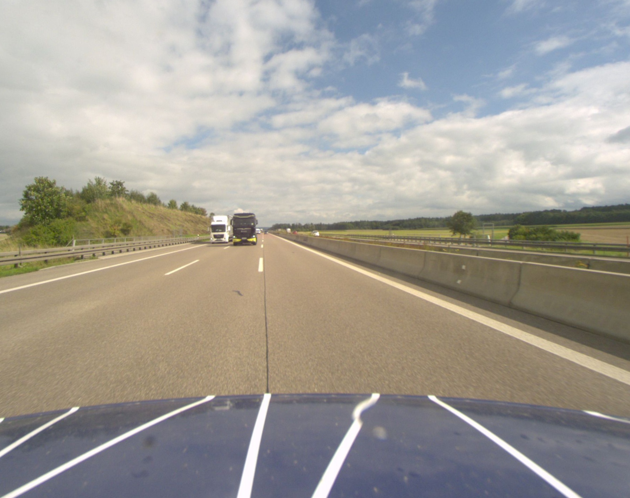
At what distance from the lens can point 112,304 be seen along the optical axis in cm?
712

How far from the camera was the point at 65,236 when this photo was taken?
3805 centimetres

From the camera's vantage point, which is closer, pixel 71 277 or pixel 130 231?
pixel 71 277

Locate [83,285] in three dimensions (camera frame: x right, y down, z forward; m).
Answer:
(-7.73, 1.26, 9.76)

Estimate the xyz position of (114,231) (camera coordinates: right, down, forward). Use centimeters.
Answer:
(-2859, -249, 4198)

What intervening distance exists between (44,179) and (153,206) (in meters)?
28.4

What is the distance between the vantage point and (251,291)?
876 cm

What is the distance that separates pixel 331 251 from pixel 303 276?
413 inches

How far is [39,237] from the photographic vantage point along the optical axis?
120 ft

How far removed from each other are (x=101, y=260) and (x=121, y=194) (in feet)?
161

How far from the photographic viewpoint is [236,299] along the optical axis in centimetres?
776

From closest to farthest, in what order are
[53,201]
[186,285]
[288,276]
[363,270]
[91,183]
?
[186,285] → [288,276] → [363,270] → [53,201] → [91,183]

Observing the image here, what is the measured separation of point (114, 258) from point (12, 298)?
13.4m

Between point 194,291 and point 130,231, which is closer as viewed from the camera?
point 194,291

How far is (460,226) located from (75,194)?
76430 millimetres

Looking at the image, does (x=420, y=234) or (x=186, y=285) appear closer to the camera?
(x=186, y=285)

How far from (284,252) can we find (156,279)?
1286 cm

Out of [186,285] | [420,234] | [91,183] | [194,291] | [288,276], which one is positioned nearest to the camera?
[194,291]

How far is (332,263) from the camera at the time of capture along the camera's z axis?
1543 centimetres

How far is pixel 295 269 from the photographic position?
522 inches

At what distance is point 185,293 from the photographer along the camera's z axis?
28.0 feet

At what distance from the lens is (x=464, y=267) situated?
8.04 metres

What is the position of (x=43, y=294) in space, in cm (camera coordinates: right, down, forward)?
(-790, 135, 833)
